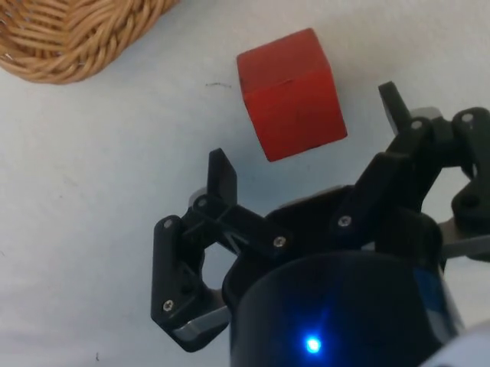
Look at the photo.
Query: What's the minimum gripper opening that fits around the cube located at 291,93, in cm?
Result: 4.7cm.
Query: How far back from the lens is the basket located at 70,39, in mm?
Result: 214mm.
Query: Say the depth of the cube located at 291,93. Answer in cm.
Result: 24.6cm.
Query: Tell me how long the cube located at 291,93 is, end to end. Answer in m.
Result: 0.067m.
